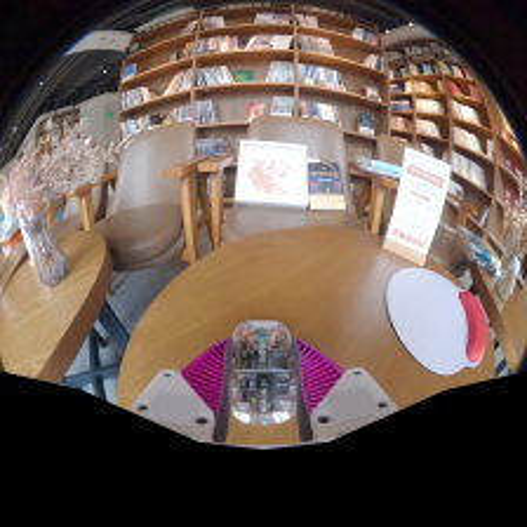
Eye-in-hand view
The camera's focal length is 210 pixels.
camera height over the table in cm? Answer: The camera is at 19.8 centimeters.
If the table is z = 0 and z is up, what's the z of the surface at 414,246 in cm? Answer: Its height is 2.8 centimeters.
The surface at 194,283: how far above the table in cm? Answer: It's 0.0 centimeters up.
